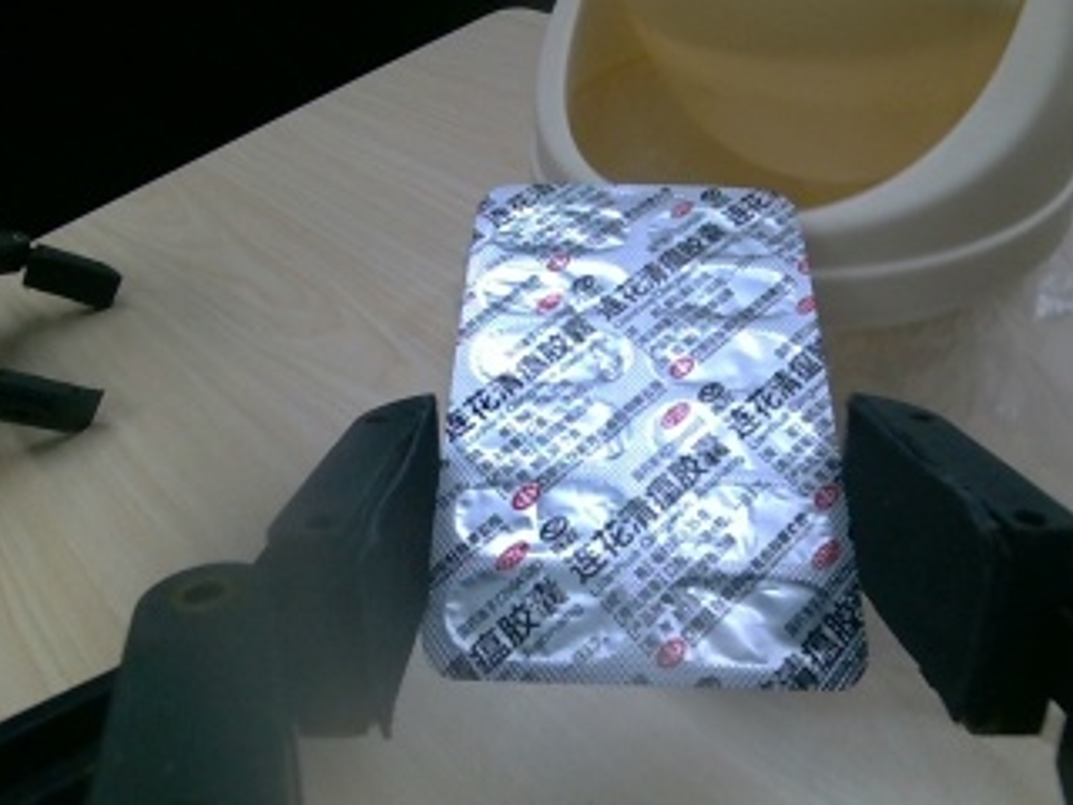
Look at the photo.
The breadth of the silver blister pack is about 50 millimetres.
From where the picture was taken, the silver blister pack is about 86 millimetres away.
